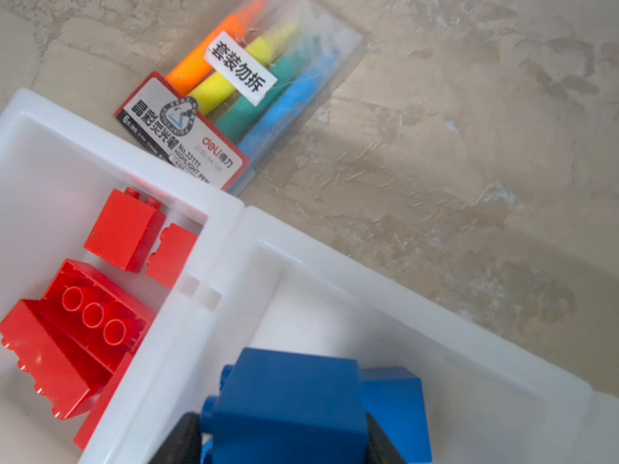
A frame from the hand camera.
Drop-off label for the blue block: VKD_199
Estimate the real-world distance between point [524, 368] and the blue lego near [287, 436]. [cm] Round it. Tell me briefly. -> Around 8 centimeters.
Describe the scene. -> A gripper holds a blue block above a white bin with more blue bricks in it. The white bin beside it holds several red bricks. A clear pack of colourful highlighters lies on the grey-beige surface nearby.
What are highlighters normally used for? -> Marking text in bright colours
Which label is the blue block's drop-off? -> The blue block's drop-off label is VKD_199.
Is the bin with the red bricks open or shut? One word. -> Open
